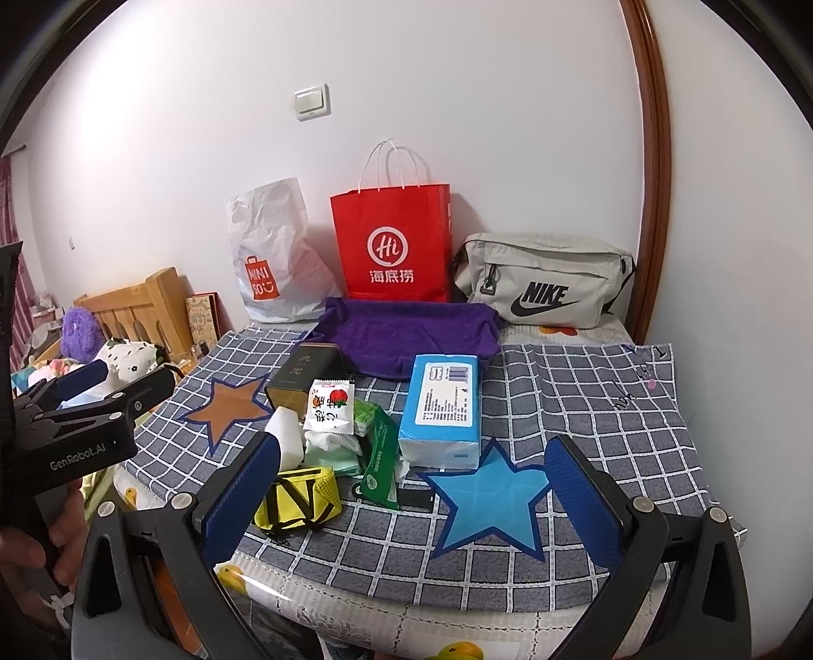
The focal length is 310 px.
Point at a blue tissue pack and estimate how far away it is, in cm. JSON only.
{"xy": [438, 434], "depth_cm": 32.8}
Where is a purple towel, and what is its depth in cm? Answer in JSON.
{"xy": [379, 337], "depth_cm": 60.5}
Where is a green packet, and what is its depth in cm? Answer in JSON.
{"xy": [376, 487], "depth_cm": 30.6}
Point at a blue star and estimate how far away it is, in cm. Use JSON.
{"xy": [495, 498], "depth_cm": 30.4}
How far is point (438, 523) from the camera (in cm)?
29.0
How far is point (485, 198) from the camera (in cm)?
63.3
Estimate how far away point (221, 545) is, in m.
0.060
